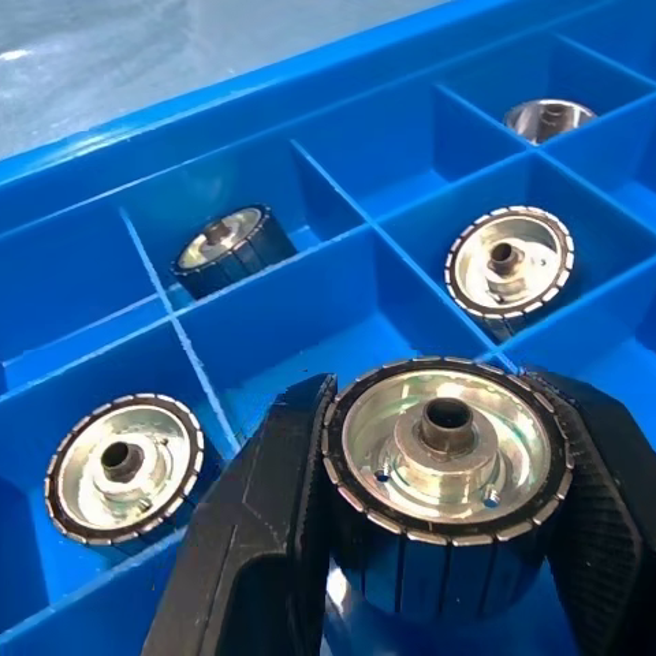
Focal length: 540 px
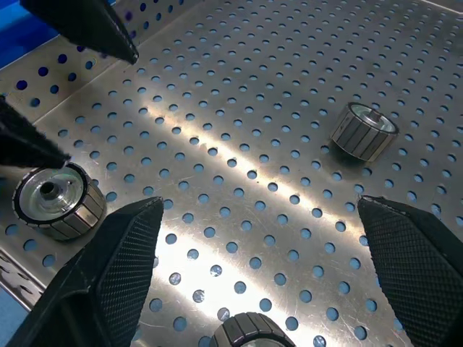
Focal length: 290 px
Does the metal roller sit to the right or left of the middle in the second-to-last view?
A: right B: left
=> A: right
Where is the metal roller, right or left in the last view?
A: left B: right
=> B: right
